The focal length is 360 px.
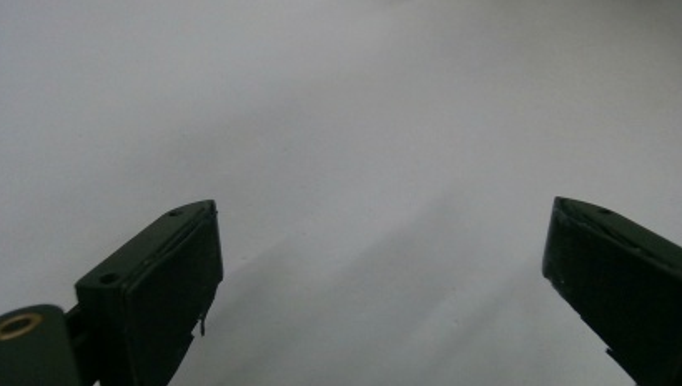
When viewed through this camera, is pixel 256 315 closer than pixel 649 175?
Yes

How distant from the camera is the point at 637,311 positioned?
2.59 inches

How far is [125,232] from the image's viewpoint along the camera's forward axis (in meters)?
0.124

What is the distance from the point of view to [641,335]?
0.065 meters

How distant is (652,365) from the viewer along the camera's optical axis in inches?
2.52

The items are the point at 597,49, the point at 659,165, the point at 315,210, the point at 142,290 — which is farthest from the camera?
the point at 597,49

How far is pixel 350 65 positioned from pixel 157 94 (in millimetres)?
86

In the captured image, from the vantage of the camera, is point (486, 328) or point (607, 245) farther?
point (486, 328)

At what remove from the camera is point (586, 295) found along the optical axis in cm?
7.8

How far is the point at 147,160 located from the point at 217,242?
72 millimetres

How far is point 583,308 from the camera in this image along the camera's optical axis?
0.079m

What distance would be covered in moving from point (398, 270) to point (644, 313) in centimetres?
7.0

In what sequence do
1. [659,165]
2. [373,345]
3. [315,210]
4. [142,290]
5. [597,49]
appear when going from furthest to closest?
[597,49], [659,165], [315,210], [373,345], [142,290]

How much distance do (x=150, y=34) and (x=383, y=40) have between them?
0.369 ft

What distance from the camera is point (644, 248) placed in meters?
0.066

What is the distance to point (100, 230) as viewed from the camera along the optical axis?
124 mm

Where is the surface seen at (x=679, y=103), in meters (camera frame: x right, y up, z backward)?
(0.166, 0.044, -0.175)

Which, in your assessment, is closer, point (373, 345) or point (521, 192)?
point (373, 345)

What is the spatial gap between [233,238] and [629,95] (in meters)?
0.197

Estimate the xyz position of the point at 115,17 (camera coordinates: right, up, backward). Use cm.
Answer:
(-11.0, 8.6, -17.6)

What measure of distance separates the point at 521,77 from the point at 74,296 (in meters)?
0.204

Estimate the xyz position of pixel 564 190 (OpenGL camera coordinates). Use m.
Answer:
(0.091, 0.001, -0.145)

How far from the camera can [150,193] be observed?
0.132 meters
